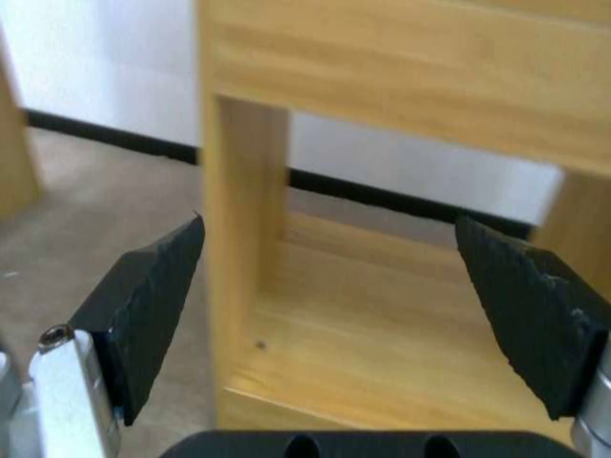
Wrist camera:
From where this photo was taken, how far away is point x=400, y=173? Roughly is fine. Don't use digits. Thirty-nine inches
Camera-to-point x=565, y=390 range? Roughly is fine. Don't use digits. Three inches
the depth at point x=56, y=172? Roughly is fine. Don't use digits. Forty inches
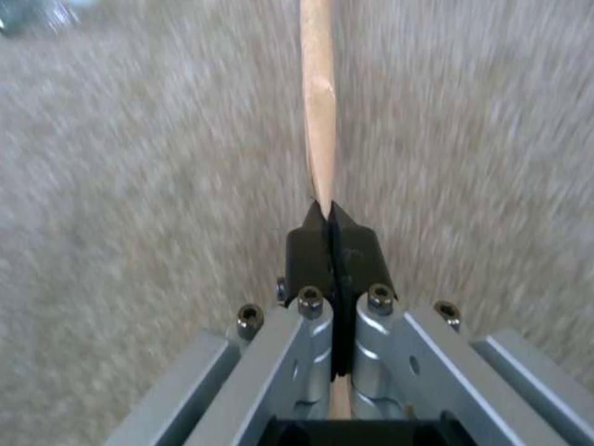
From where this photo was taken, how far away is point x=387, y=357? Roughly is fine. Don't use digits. Three inches
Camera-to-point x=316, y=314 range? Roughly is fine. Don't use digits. Four inches
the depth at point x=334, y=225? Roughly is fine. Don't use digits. Five inches
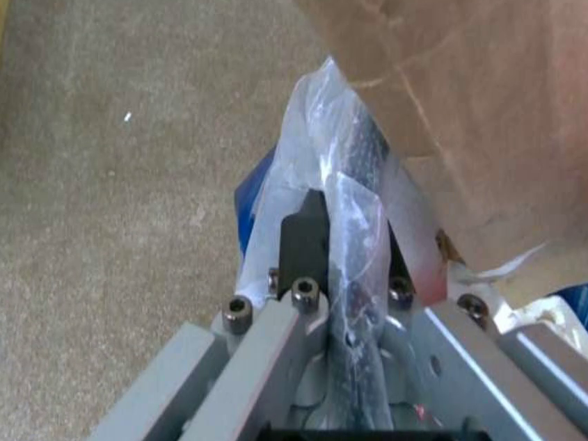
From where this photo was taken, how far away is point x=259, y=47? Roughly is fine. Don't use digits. Twenty-five inches
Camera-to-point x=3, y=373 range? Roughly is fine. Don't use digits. Fifteen inches
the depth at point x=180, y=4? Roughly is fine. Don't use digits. Twenty-four inches
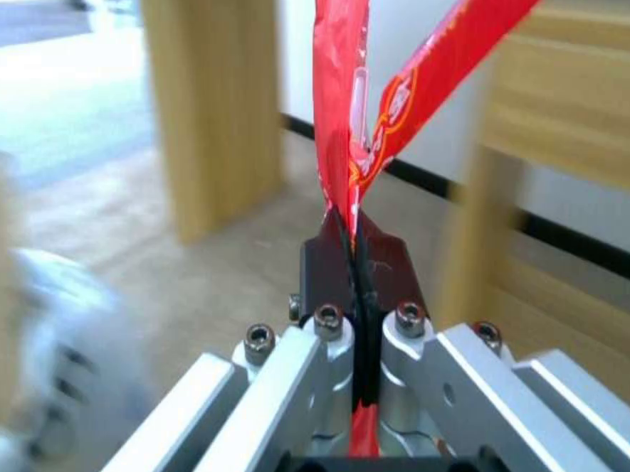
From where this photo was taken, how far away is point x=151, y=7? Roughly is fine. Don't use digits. Thirty inches
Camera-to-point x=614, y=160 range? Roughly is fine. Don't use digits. Nine inches
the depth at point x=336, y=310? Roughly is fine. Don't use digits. Four inches
